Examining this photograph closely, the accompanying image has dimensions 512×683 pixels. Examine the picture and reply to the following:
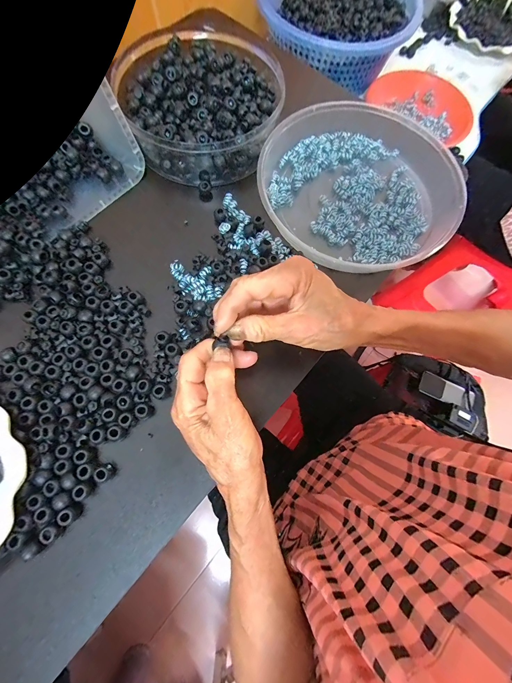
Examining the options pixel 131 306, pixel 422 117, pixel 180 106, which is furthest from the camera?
pixel 422 117

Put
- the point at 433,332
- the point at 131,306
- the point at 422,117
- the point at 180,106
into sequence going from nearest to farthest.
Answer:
the point at 433,332
the point at 131,306
the point at 180,106
the point at 422,117

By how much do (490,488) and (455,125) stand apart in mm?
659

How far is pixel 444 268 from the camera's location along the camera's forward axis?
2.693 ft

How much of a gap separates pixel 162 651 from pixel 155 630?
0.051 metres

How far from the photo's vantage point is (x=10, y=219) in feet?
1.001

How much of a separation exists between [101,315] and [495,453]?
1.302 ft

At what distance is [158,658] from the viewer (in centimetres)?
78.7

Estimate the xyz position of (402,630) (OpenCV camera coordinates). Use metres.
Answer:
(0.086, 0.169, 0.162)

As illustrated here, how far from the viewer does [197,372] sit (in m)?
0.226

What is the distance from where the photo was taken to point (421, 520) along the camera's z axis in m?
0.225

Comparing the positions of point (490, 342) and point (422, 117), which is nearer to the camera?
point (490, 342)

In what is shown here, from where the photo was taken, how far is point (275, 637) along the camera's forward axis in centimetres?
22.8

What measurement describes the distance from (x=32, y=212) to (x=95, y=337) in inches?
6.66

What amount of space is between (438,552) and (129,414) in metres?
0.257

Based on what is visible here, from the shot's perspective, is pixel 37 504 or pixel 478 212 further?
pixel 478 212

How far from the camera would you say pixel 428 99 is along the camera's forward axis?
21.15 inches

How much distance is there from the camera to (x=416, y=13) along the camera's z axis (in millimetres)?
471

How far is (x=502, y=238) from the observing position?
1.990 feet

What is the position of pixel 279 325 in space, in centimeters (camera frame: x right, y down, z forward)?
(1.8, -1.2, 21.3)

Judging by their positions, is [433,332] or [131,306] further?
[131,306]

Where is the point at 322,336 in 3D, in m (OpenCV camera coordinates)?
(0.050, -0.004, 0.210)

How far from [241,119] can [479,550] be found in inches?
17.76
